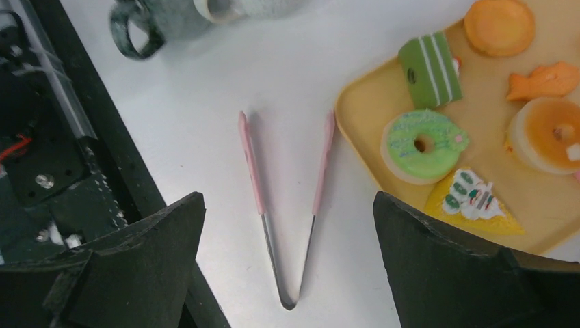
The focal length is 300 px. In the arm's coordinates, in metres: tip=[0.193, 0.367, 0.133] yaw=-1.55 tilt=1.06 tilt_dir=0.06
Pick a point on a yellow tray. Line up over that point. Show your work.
Yellow tray: at (538, 195)
Spot straight below the gripper: (299, 205)
Gap right in the image ≈ 0.222 m
Gap up in the image ≈ 0.009 m
Image right, in the arm's axes = (cos(yaw), sin(yaw)) = (cos(-1.55), sin(-1.55)) = (0.021, -1.000)
Image up, in the arm's axes = (-sin(yaw), cos(yaw)) = (1.000, 0.021)
Move = gap right × image right + gap up × image up = 0.222 × (0.021, -1.000) + 0.009 × (1.000, 0.021) = (0.014, -0.222) m
New position = tip + move = (0.193, 0.367) + (0.014, -0.222) = (0.207, 0.145) m
Distance to move = √(0.014² + (-0.222)²) = 0.222 m
Lined up before moving (within 0.02 m)? 0.222 ≥ 0.02, so no
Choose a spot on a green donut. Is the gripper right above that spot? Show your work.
Green donut: at (425, 140)
Spot straight below the gripper: (299, 205)
Gap right in the image ≈ 0.116 m
Gap up in the image ≈ 0.059 m
Image right, in the arm's axes = (cos(yaw), sin(yaw)) = (cos(-1.55), sin(-1.55)) = (0.021, -1.000)
Image up, in the arm's axes = (-sin(yaw), cos(yaw)) = (1.000, 0.021)
Move = gap right × image right + gap up × image up = 0.116 × (0.021, -1.000) + 0.059 × (1.000, 0.021) = (0.061, -0.115) m
New position = tip + move = (0.193, 0.367) + (0.061, -0.115) = (0.254, 0.252) m
Distance to move = √(0.061² + (-0.115)²) = 0.130 m
Lined up (within 0.02 m)? 0.130 ≥ 0.02, so no
